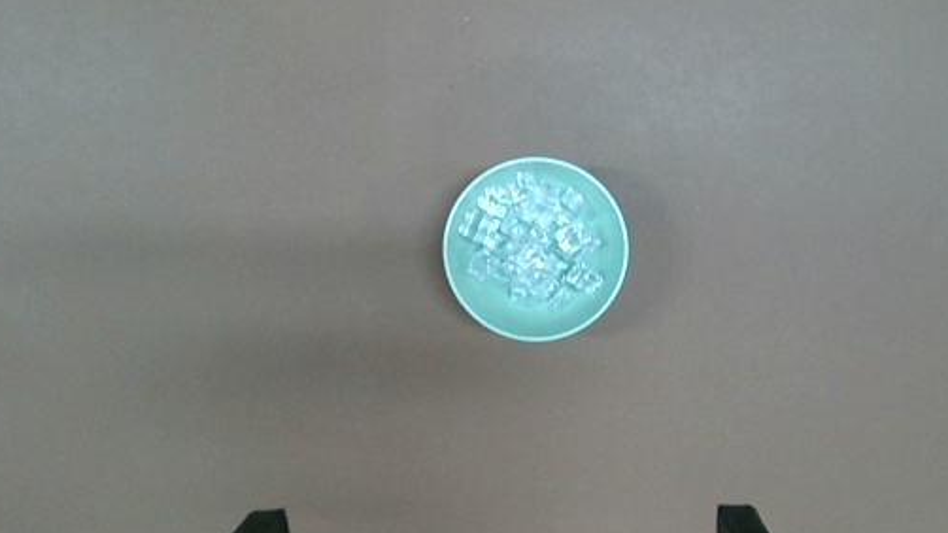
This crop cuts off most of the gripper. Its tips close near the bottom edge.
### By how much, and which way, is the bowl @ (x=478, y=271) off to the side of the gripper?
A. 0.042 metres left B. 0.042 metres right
A

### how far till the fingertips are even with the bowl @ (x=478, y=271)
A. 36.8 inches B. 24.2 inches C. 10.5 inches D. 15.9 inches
D

